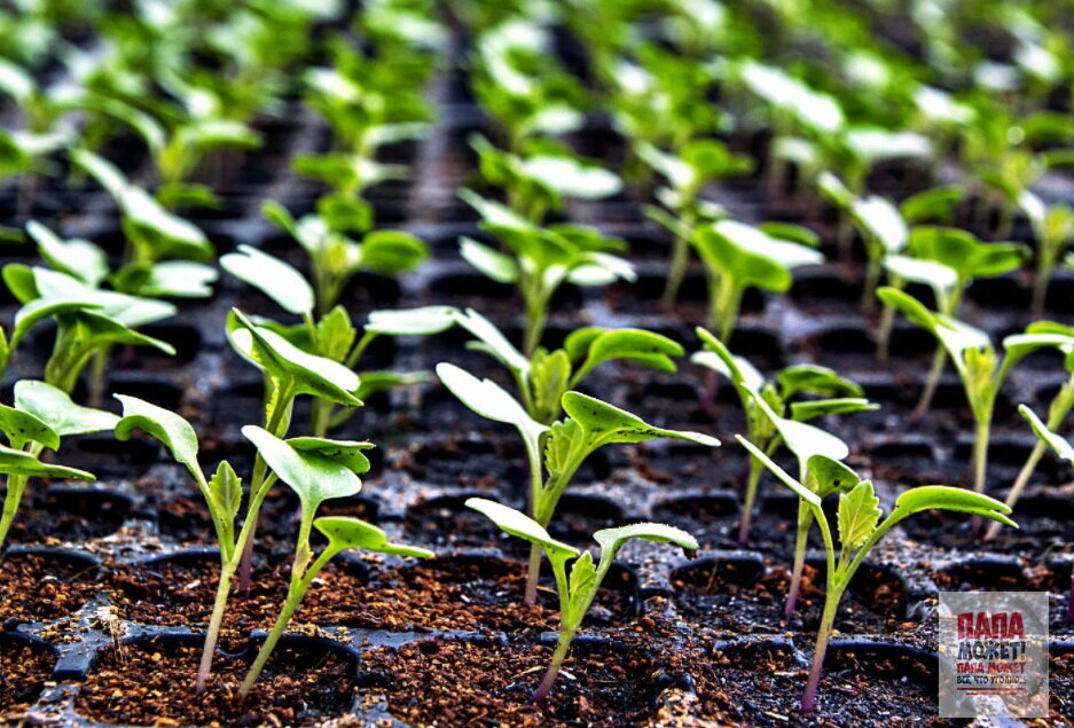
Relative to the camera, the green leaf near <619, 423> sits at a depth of 24.2 cm.
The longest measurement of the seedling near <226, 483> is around 5.1 cm.
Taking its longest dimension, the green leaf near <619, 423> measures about 2.3 cm.
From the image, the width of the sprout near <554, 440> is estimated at 4.4 cm.
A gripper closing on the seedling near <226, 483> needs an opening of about 3.4 cm.
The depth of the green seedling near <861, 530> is 24.0 cm.
